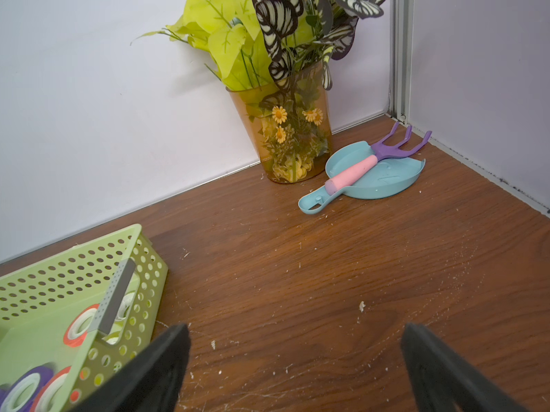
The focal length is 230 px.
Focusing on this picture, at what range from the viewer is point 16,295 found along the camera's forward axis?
35.7cm

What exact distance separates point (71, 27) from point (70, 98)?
10.7 cm

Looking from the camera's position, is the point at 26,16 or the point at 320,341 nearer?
the point at 320,341

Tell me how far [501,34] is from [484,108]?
93 mm

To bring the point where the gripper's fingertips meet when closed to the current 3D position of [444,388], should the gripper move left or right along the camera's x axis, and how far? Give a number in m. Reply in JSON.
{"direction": "right", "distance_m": 0.042}

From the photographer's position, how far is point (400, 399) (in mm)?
176

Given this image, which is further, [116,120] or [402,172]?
[116,120]

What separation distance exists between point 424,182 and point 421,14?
303mm

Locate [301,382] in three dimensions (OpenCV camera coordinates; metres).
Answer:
(0.025, 0.150, 0.207)

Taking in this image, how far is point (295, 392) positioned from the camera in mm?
204

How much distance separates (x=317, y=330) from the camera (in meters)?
0.23

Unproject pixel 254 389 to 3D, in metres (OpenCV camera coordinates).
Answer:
(-0.018, 0.161, 0.216)

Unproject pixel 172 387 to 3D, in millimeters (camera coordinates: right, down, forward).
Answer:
(-37, 62, 85)

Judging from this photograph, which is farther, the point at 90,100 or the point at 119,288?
the point at 90,100

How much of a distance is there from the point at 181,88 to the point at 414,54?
0.47m

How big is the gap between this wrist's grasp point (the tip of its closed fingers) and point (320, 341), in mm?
156

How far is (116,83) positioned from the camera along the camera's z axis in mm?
435

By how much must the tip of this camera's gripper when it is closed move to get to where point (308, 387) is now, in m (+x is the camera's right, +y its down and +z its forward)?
(0.020, 0.099, 0.110)

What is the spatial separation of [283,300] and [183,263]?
0.19 meters

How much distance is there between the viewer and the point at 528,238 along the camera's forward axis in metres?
0.23

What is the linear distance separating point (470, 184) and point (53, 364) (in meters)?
0.60

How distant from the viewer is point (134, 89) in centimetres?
44.4

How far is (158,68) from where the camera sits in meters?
0.43

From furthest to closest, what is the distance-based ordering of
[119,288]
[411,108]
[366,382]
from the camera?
1. [411,108]
2. [119,288]
3. [366,382]

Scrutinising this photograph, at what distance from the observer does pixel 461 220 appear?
271mm

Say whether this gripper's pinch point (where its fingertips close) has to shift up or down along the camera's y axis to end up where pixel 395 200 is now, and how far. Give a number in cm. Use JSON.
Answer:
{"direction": "up", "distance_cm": 5.9}

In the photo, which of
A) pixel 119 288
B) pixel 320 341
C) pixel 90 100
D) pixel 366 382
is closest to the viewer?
pixel 366 382
